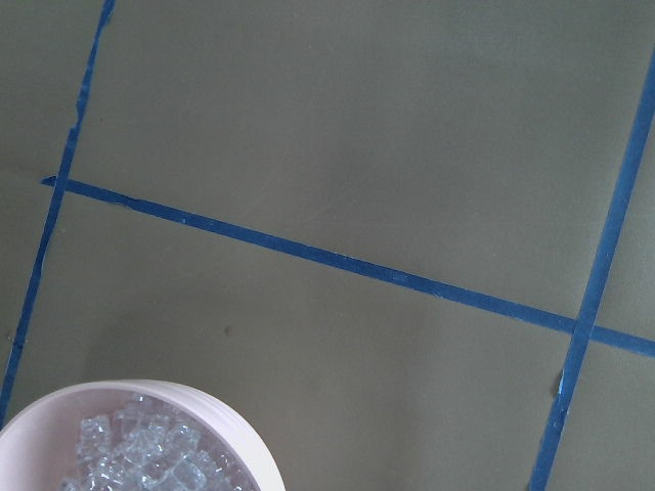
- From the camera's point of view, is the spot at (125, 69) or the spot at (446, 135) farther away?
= spot at (125, 69)
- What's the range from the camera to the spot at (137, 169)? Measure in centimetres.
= 36.9
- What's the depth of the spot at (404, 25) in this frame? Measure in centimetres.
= 33.2
